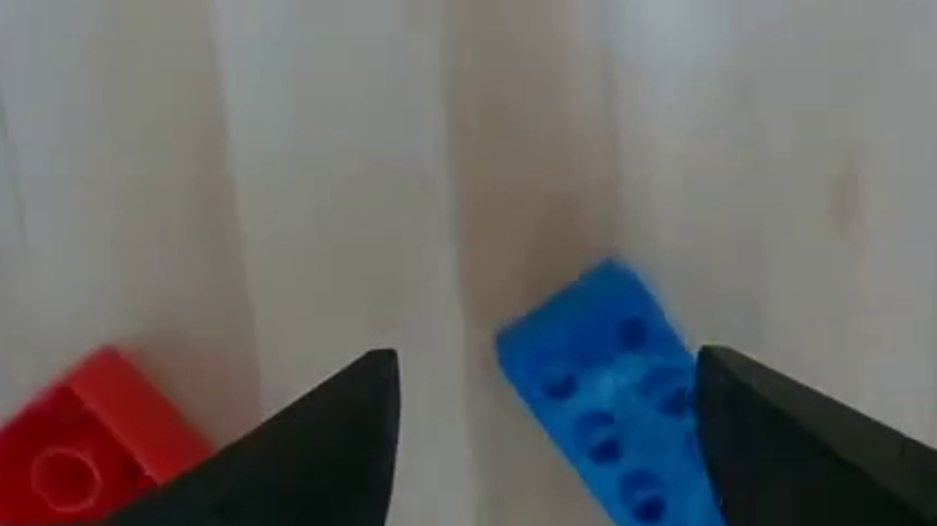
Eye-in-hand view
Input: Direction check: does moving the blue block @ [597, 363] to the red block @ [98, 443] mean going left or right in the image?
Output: left
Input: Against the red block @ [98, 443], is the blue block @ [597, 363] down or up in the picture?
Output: up
